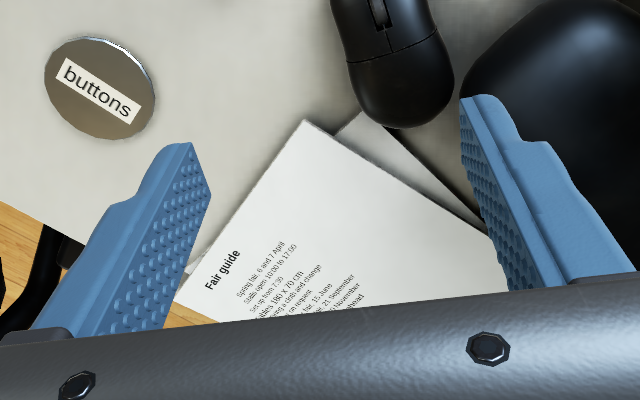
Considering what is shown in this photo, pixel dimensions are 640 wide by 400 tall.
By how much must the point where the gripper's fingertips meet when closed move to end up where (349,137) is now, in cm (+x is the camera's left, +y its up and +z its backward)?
(-1.9, 2.9, -21.0)

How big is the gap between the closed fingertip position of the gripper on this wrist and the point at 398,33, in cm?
16.5

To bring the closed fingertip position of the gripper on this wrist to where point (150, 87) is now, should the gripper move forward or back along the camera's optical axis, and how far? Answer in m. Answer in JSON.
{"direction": "forward", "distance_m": 0.197}

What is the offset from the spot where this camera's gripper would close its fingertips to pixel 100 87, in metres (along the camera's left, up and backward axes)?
(0.151, 0.062, -0.198)

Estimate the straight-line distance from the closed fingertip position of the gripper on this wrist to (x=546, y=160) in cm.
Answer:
6.4

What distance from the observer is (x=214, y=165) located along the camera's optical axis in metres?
0.386

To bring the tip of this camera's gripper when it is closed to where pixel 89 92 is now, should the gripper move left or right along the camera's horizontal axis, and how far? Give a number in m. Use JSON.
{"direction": "left", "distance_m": 0.159}

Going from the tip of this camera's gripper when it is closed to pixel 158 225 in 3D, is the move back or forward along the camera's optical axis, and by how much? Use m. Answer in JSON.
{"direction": "back", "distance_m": 0.031}

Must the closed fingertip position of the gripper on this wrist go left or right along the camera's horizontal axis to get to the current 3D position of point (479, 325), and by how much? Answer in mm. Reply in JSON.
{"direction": "right", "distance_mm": 17}

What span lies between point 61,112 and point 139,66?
0.071m

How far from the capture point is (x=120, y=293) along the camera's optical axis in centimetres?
10.2

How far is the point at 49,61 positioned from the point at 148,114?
7.0cm

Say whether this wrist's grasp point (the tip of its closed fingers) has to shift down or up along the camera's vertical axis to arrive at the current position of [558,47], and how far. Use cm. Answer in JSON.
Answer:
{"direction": "up", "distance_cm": 6.3}

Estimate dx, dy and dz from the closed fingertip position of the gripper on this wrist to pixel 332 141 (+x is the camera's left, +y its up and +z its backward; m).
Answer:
(-0.007, 0.026, -0.206)

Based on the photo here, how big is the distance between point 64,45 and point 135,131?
70 mm

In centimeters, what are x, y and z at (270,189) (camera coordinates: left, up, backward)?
(3.7, 0.8, -38.2)

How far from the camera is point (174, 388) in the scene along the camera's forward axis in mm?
62

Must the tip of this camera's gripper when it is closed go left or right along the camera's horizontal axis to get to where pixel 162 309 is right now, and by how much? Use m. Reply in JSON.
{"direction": "left", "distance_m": 0.038}

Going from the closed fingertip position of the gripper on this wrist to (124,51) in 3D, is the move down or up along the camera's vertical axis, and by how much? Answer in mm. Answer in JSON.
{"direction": "up", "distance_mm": 82}

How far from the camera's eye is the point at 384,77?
1.000 ft
